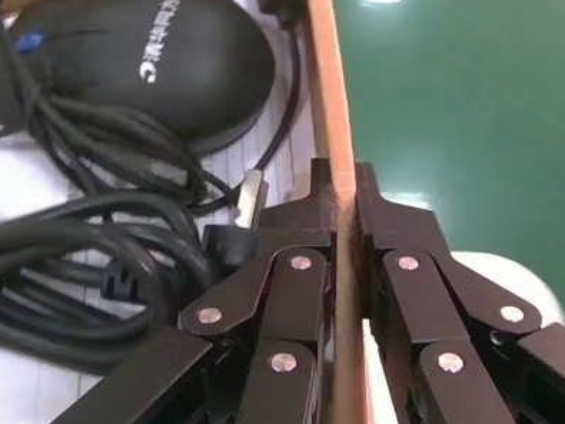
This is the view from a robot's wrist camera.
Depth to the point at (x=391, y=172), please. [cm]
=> 123.5 cm
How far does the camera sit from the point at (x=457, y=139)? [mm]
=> 1253 mm
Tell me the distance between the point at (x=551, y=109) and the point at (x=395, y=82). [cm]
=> 33.0 cm
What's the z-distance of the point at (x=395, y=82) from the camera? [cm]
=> 130.9 cm
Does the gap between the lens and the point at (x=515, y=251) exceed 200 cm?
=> no
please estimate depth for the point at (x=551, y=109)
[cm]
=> 127.0 cm
